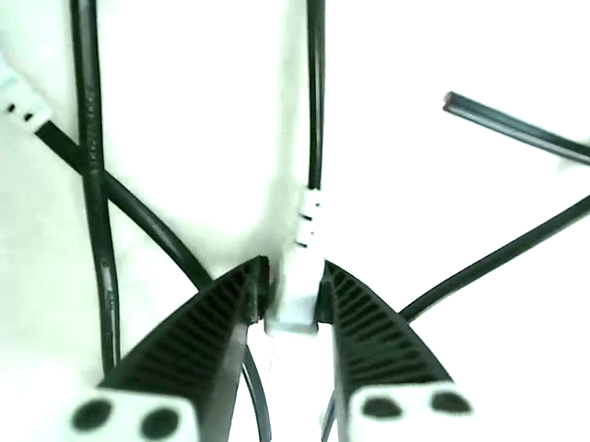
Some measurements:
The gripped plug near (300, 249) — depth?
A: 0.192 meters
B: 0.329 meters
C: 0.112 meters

C

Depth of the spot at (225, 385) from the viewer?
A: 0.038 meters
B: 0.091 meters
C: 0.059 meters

B

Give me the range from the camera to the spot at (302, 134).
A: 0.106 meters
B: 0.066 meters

A

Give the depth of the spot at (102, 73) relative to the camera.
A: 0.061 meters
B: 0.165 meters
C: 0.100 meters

C

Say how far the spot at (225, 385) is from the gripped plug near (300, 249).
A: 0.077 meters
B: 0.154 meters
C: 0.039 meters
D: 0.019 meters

C

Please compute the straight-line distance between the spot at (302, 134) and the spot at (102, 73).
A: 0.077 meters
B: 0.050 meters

B

